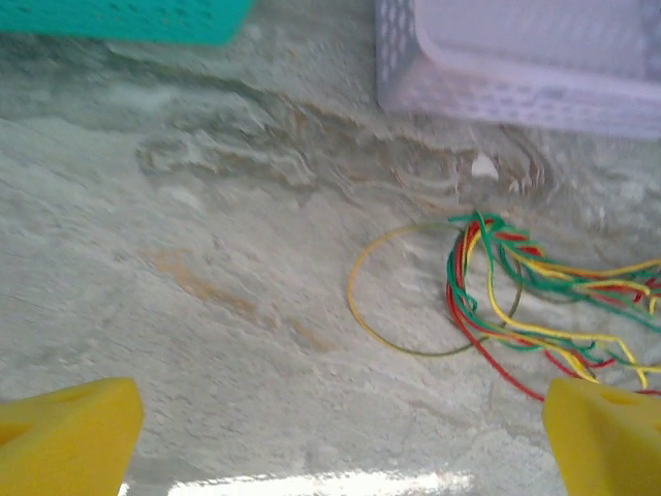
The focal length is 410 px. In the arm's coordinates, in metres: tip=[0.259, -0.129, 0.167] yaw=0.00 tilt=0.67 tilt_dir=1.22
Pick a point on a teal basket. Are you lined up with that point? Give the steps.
Teal basket: pixel (166, 21)
Where the gripper would land if lowered straight down: (274, 351)
Error right in the image ~ -0.064 m
Error up in the image ~ 0.170 m
Image right, in the arm's axes = (cos(yaw), sin(yaw)) = (cos(0.00), sin(0.00)) = (1.000, 0.000)
Image up, in the arm's axes = (-sin(yaw), cos(yaw)) = (0.000, 1.000)
Move = error right * image right + error up * image up = -0.064 * (1.000, 0.000) + 0.170 * (0.000, 1.000) = (-0.064, 0.170) m
New position = tip + move = (0.259, -0.129) + (-0.064, 0.170) = (0.195, 0.041) m
Distance to move = sqrt((-0.064)**2 + 0.170**2) = 0.182 m
Lined up (within 0.02 m)? 0.182 >= 0.02, so no
